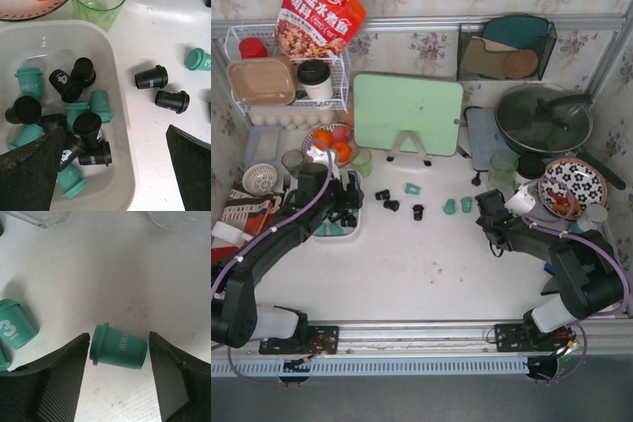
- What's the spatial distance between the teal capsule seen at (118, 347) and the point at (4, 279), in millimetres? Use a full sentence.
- The point at (4, 279) lies at a distance from the teal capsule seen at (118, 347) of about 147 millimeters.
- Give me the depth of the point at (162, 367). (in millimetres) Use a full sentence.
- Seen from the camera, the point at (162, 367) lies at a depth of 102 millimeters.
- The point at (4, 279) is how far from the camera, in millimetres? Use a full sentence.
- The range from the camera to the point at (4, 279) is 192 millimeters.
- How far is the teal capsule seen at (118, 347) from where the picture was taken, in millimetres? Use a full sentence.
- The camera sees the teal capsule seen at (118, 347) at a depth of 130 millimeters.
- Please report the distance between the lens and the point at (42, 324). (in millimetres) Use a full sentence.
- The point at (42, 324) appears at a camera distance of 184 millimeters.
